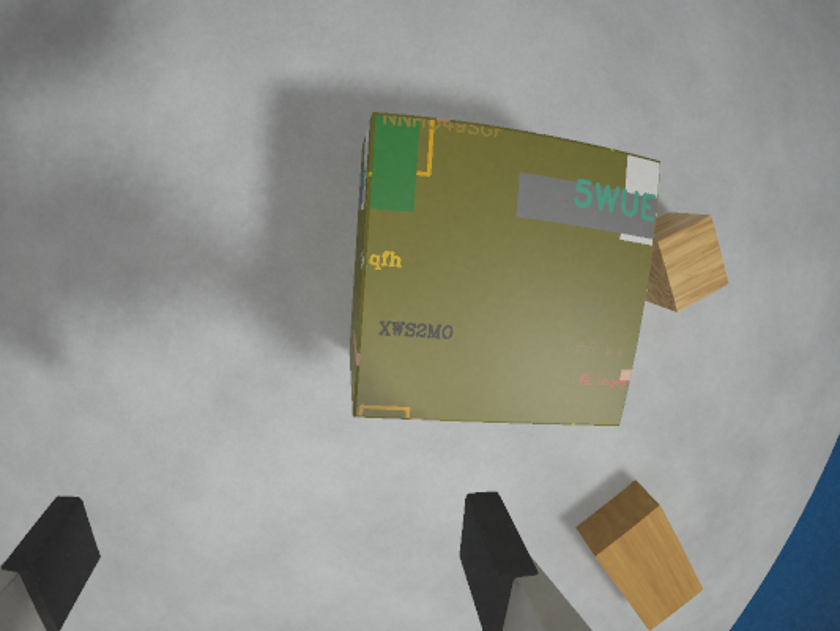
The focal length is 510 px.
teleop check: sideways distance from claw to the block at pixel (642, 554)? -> 0.159 meters right
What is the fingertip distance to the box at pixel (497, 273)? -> about 0.087 meters
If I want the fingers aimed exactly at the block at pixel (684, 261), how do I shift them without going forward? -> 0.146 meters right, 0.066 meters up
